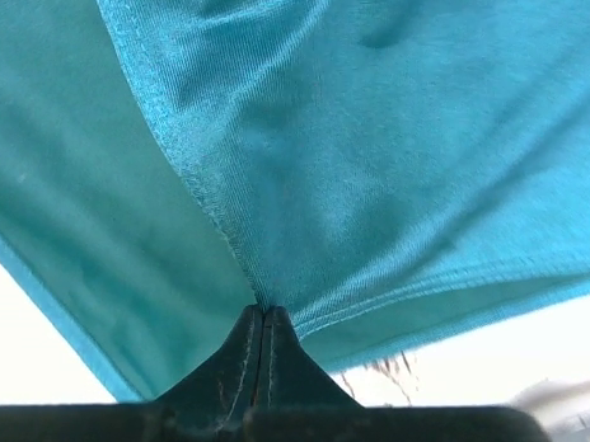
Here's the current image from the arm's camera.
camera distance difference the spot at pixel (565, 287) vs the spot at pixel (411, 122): 0.03 m
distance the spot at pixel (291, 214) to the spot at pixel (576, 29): 0.09 m
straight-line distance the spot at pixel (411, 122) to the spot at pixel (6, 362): 0.18 m
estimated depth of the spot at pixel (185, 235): 0.16 m
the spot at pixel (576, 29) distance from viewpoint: 0.13 m
